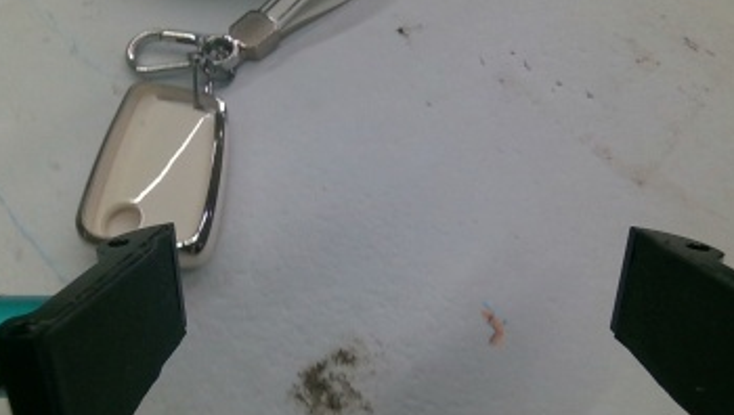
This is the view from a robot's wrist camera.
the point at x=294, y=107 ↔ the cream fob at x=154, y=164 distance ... 61 mm.
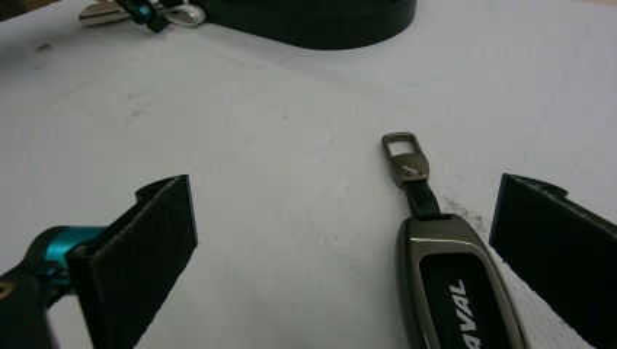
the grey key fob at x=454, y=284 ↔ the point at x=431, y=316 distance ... 19 mm.
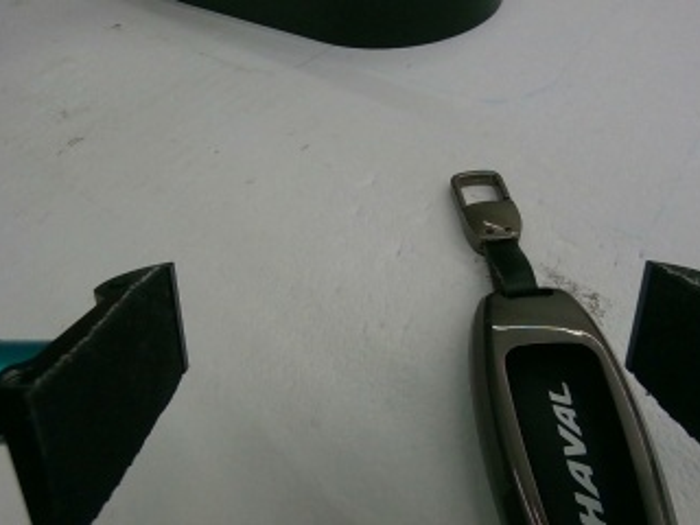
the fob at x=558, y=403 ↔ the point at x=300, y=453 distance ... 73 mm.
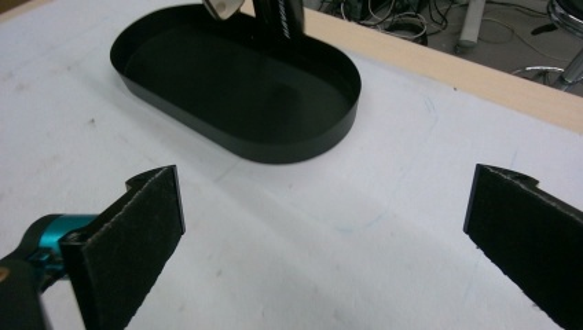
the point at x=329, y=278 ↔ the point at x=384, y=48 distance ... 306 mm.
